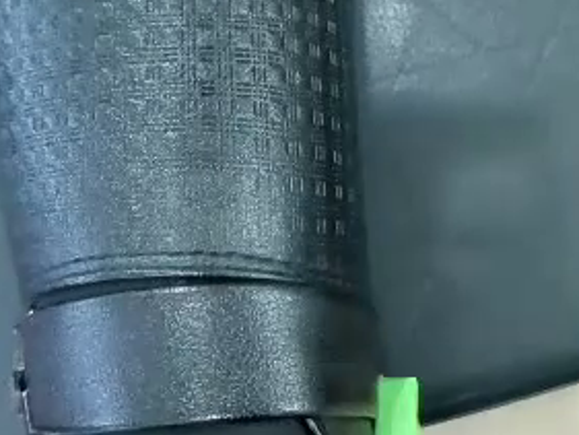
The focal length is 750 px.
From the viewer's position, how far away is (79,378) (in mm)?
110

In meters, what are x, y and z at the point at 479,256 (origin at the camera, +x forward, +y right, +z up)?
(0.227, 0.059, -0.012)

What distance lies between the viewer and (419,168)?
224 mm

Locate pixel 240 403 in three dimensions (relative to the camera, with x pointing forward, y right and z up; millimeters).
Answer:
(108, -8, -27)

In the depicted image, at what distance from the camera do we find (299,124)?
11.8 cm

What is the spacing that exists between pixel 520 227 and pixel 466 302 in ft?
0.095

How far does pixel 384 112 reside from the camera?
22.3 centimetres

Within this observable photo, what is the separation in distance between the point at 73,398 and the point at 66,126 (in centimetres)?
4.2

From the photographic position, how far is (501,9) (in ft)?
0.696

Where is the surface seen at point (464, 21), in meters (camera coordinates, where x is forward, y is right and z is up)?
(0.214, 0.052, 0.059)

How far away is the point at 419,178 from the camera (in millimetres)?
225

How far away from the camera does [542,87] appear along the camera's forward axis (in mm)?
215

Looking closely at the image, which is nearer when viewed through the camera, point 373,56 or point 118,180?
point 118,180

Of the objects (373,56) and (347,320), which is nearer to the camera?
(347,320)

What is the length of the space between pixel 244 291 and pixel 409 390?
0.045 m

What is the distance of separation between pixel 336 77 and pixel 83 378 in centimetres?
6.4

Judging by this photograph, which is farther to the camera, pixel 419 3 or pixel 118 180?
pixel 419 3

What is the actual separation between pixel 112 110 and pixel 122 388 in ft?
0.138

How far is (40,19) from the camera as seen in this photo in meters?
0.118

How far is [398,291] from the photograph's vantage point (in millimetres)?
233
